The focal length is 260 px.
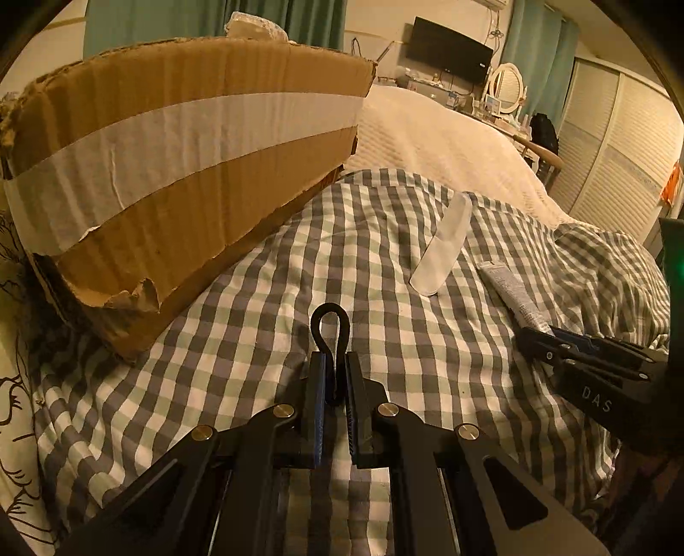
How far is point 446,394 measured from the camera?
0.13m

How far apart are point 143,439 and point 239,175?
0.440 feet

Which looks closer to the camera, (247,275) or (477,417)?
(477,417)

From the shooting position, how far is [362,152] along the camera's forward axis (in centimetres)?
28.2

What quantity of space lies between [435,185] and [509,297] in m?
0.15

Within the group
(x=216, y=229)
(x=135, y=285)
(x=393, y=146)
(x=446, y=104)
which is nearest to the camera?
(x=135, y=285)

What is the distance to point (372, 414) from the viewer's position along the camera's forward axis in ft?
0.24

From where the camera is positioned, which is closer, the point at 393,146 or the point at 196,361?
the point at 196,361

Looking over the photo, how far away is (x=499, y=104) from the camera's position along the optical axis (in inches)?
58.89

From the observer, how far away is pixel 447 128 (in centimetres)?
38.0

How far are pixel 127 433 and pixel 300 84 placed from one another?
196 mm

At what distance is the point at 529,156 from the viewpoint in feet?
5.10

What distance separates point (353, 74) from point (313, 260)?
14.3 cm

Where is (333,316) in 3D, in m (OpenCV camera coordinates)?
(0.001, 0.014, 0.152)

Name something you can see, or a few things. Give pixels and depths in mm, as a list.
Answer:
- taped cardboard box (193, 171): 83 mm
- tube (509, 291): 180 mm
- checked cloth (257, 321): 142 mm

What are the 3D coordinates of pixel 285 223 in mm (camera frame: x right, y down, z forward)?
(-37, -55, 200)

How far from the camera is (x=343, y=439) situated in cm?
10.6

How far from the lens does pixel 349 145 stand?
220 mm
